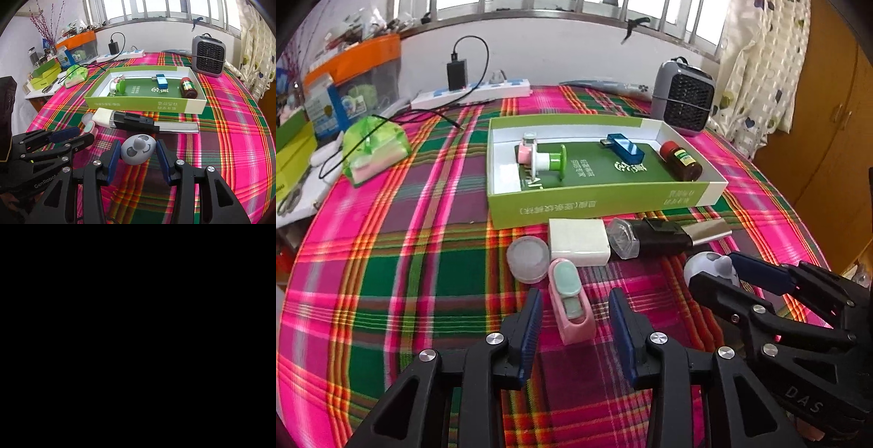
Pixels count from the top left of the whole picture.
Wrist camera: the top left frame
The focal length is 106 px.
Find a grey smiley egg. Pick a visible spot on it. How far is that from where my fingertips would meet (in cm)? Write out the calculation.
Where the fingertips would meet: at (138, 145), depth ≈ 12.9 cm
Grey smiley egg: at (137, 150), depth ≈ 11.0 cm
Forward = object depth − fingertip depth = 11.0 − 12.9 = -1.9 cm
Right of the fingertips ≈ -0.1 cm
Down from the fingertips ≈ 0.1 cm
Straight-line distance = √(forward² + right² + down²) = √((-1.9)² + (-0.1)² + 0.1²) = 1.9 cm
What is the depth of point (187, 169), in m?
0.067
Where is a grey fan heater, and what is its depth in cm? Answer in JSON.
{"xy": [207, 55], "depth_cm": 22.7}
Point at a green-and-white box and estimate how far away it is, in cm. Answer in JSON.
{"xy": [138, 104], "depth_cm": 18.9}
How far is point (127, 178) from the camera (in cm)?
12.3
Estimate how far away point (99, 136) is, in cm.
17.5
